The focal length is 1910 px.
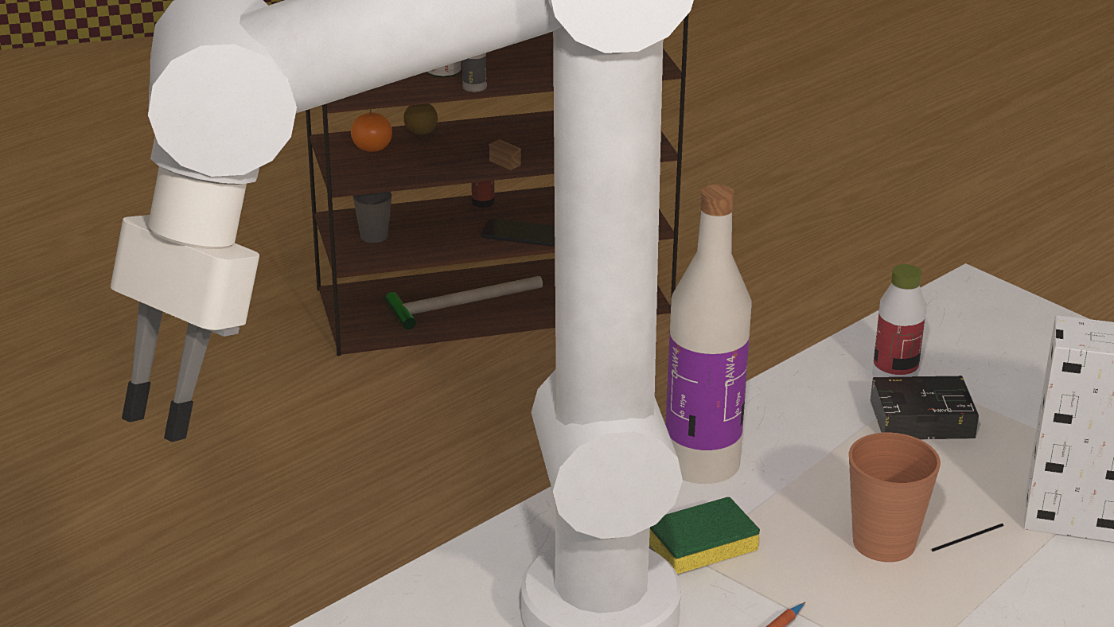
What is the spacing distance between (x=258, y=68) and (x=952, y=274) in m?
1.09

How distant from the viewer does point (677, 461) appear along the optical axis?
155.2cm

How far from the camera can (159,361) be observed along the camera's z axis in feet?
12.09

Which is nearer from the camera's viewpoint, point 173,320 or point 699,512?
point 699,512

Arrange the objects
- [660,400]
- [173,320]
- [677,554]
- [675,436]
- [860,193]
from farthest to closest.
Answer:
1. [860,193]
2. [173,320]
3. [660,400]
4. [675,436]
5. [677,554]

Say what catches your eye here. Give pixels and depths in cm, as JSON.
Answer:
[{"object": "sponge", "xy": [704, 535], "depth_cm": 175.2}]

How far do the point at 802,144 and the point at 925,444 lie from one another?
2845 millimetres

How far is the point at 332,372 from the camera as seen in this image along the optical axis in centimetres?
365.7

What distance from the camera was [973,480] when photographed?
187.2cm

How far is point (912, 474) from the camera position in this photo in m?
1.77

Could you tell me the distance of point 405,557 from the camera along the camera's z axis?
3.17 m

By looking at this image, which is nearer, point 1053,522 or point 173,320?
point 1053,522

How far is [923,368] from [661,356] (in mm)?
1678

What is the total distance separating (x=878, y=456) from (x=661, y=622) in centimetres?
28.3

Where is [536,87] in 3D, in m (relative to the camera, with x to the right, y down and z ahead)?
(-0.038, -0.420, 3.538)

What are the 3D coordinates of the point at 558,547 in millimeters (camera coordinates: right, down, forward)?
(2, 201, 1640)

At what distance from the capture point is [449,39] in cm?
138.1

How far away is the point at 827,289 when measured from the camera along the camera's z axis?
12.962ft
